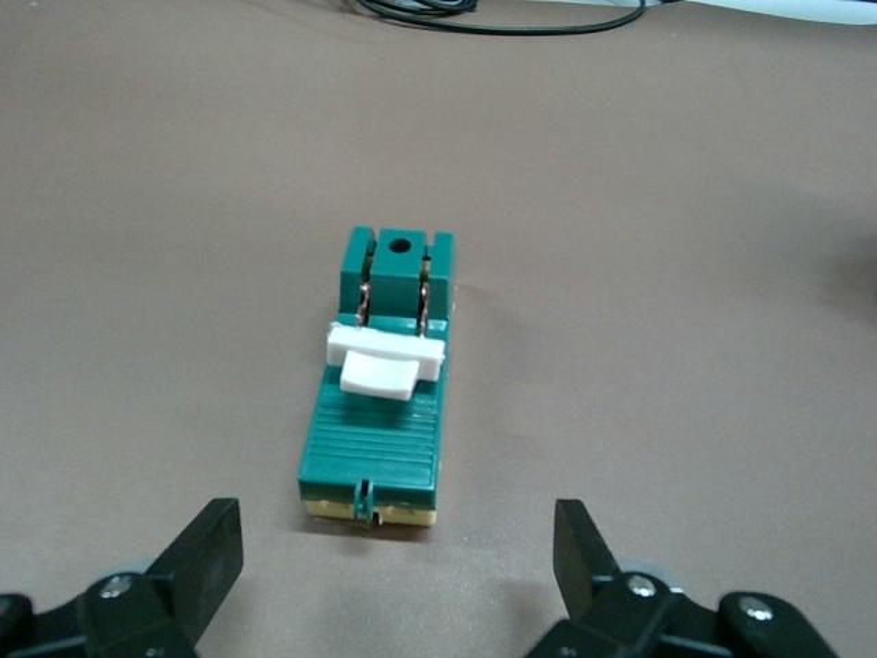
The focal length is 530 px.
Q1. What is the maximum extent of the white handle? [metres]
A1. 0.037

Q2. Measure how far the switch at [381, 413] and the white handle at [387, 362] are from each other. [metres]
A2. 0.018

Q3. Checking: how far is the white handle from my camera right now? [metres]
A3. 0.170

